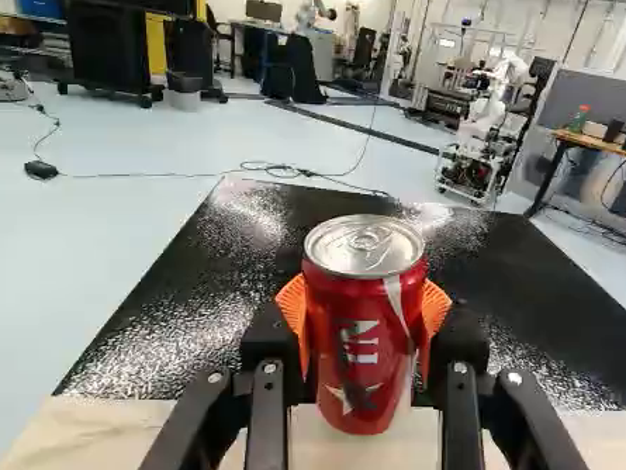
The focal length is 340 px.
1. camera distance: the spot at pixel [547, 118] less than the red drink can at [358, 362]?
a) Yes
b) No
b) No
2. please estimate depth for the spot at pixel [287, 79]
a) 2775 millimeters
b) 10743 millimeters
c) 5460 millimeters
c) 5460 millimeters
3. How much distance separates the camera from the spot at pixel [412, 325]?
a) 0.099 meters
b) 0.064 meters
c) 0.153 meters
c) 0.153 meters
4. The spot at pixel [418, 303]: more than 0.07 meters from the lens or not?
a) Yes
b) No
a) Yes
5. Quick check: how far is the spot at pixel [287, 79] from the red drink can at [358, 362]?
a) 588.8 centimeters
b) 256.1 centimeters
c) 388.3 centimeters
a) 588.8 centimeters
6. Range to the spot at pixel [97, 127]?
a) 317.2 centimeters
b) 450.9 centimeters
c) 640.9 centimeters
a) 317.2 centimeters
